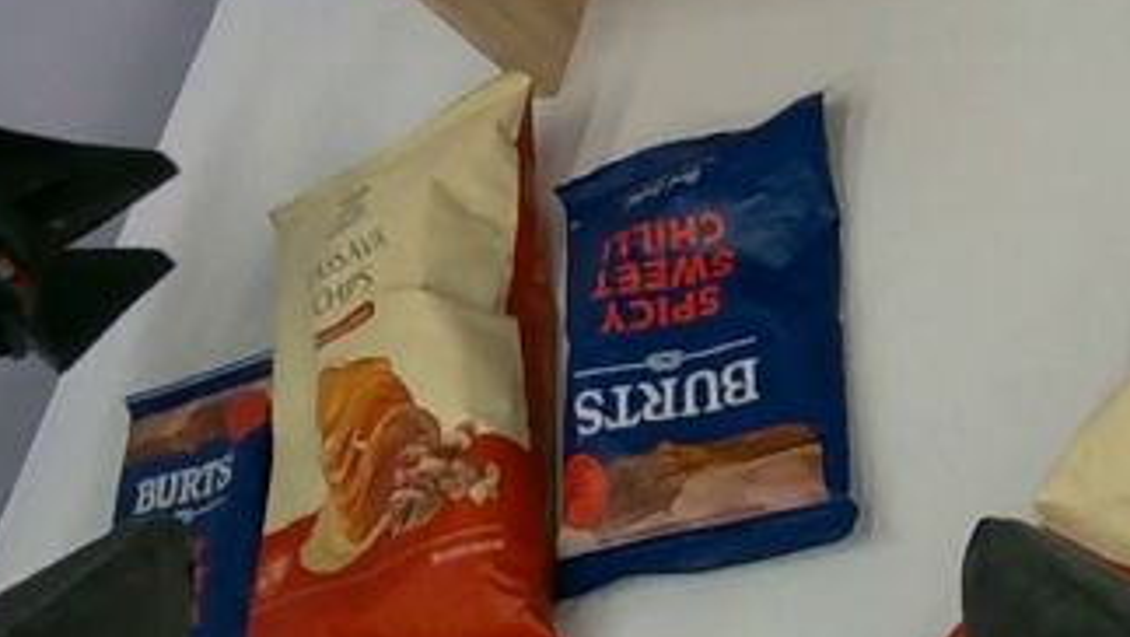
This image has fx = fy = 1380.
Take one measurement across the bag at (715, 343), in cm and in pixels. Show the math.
True size ≈ 11.4 cm
Edges: (567, 352), (840, 336)
Size in pixels = √((840 − 567)² + (352 − 336)²) = 273 px
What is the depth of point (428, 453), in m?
0.574
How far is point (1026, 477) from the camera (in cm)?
46.2
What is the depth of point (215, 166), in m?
0.890
